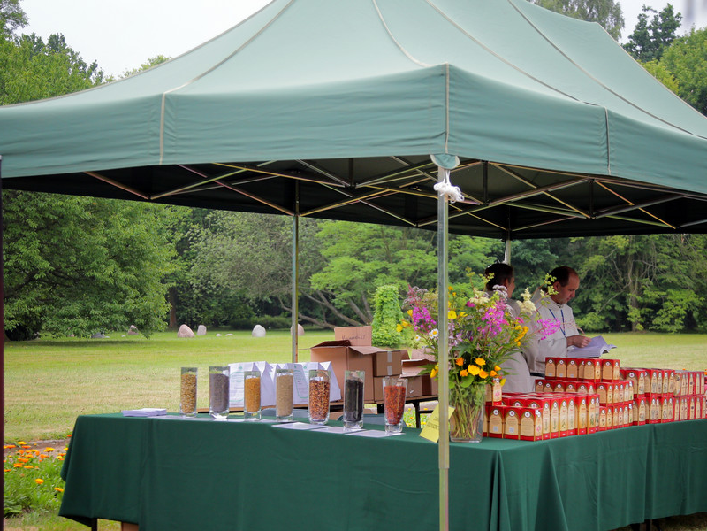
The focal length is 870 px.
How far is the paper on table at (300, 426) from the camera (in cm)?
429.3
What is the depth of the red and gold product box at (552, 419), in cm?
407.4
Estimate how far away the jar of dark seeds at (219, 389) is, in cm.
453.1
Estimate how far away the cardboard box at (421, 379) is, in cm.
621.5
